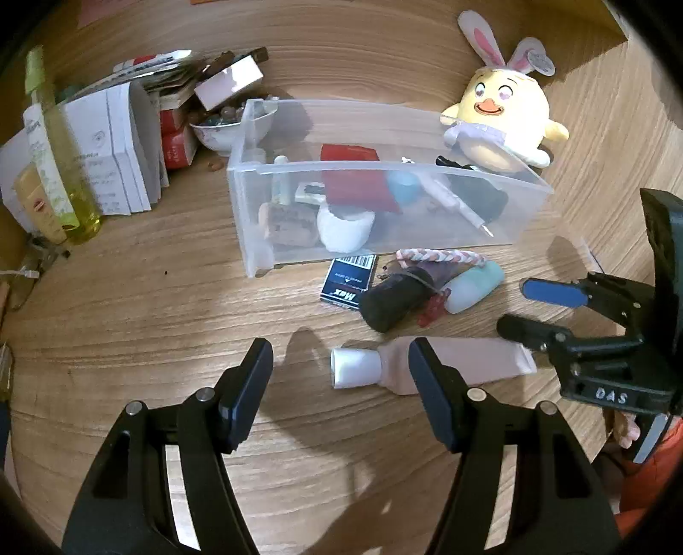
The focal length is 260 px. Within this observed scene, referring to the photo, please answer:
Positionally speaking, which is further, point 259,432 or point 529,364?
point 529,364

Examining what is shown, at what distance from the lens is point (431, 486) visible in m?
0.099

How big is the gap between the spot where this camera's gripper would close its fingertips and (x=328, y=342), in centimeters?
2.0

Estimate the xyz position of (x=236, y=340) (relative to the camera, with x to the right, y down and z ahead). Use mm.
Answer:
(-61, 37, 141)

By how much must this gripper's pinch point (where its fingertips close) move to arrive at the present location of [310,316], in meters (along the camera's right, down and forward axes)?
(-0.019, -0.011, 0.028)

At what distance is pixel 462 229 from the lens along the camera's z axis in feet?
0.620

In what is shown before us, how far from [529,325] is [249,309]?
0.178 m

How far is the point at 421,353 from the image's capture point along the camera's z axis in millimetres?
100

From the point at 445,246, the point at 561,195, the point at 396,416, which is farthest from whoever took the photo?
the point at 561,195

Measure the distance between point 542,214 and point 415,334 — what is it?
0.310 m

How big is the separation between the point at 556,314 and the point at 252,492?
268mm

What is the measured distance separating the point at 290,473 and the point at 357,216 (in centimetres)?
14.6

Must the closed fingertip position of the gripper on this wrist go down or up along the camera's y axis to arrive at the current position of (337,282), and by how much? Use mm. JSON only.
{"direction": "up", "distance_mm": 31}

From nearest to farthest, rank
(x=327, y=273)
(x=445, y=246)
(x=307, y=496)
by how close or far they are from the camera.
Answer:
(x=307, y=496)
(x=327, y=273)
(x=445, y=246)

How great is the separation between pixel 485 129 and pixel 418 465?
0.363 m

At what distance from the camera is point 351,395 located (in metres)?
0.130

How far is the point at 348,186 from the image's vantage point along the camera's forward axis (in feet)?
0.435

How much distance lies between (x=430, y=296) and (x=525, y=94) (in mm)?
341

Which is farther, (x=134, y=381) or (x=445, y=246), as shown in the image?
(x=445, y=246)

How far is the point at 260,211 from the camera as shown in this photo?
0.424 feet

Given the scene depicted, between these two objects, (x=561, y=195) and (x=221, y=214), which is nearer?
(x=221, y=214)

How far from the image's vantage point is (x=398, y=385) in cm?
13.0

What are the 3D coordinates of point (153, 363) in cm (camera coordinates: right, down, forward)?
(-11.3, 5.2, 12.2)

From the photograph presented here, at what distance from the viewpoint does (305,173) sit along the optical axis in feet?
0.390

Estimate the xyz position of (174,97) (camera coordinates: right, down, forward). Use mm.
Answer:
(-162, -173, 171)

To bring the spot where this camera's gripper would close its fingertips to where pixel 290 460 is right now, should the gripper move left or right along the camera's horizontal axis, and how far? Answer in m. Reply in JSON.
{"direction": "left", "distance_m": 0.025}

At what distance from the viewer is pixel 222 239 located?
7.46 inches
